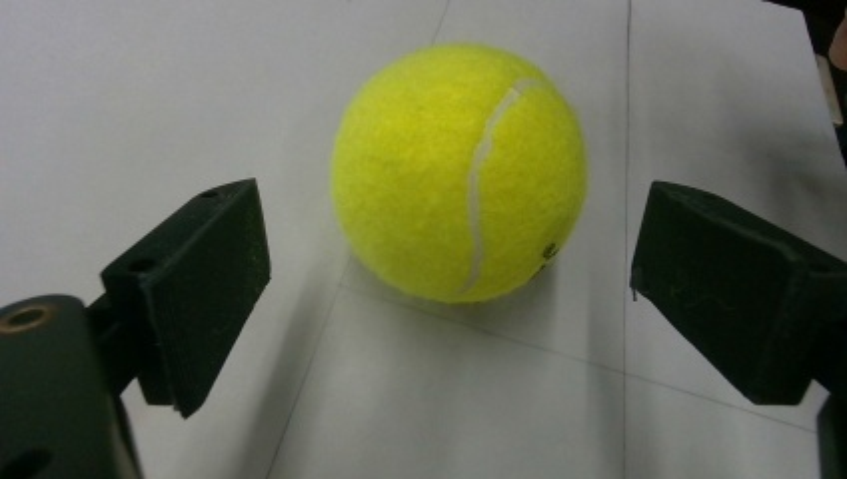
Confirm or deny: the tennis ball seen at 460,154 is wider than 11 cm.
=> No
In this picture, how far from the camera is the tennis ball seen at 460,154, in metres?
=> 0.087
